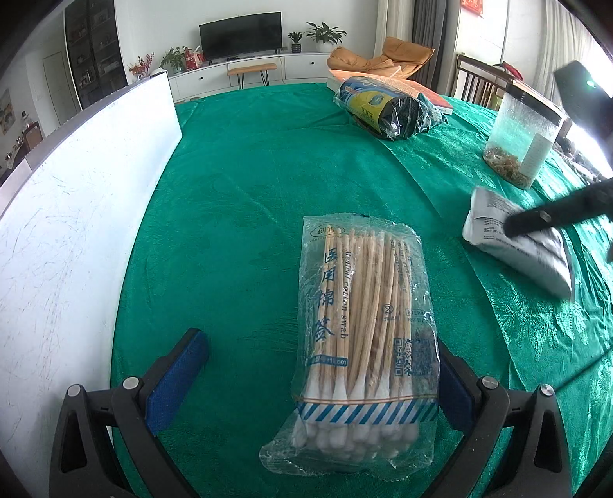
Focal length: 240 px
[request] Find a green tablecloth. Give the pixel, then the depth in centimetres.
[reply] (x=247, y=188), 19.2cm
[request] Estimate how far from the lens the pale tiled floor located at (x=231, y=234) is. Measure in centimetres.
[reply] pale tiled floor not found
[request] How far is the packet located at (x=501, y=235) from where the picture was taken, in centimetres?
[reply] 13.0
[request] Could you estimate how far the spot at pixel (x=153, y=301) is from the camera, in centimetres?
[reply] 12.7
